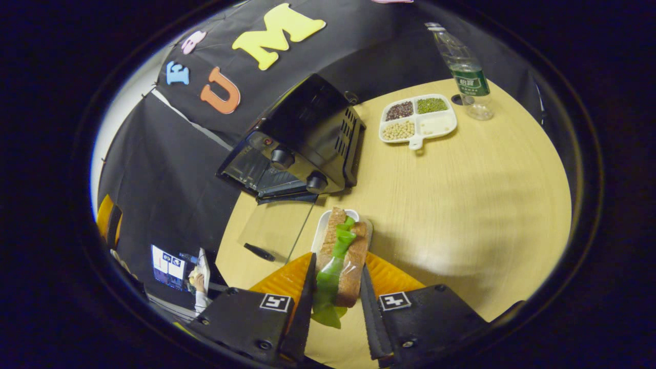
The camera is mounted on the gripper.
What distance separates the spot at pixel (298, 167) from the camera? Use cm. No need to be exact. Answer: 23cm.
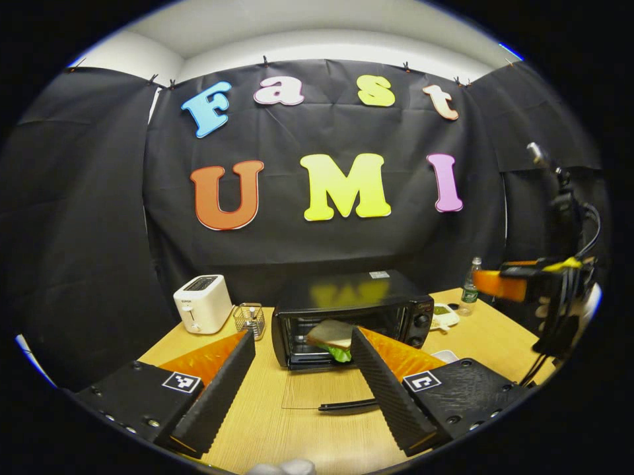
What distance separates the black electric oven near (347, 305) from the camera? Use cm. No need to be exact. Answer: 37cm.
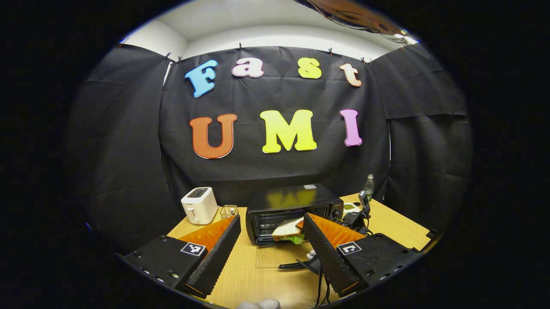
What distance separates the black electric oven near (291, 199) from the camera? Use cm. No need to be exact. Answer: 45cm.
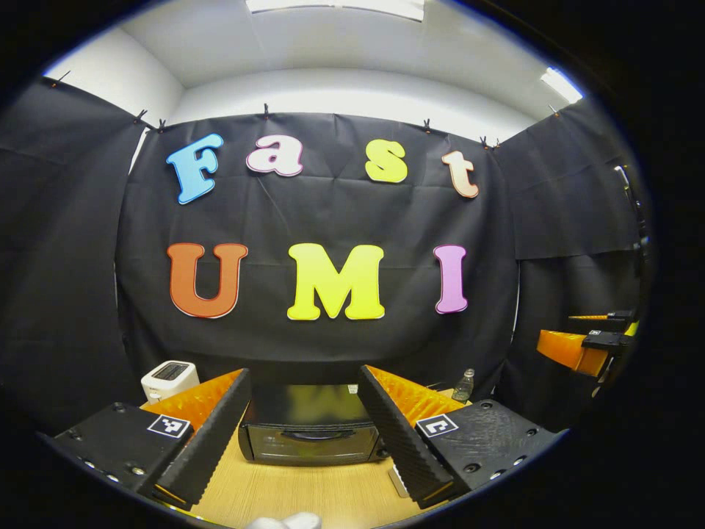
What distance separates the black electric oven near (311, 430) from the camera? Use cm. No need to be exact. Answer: 32cm.
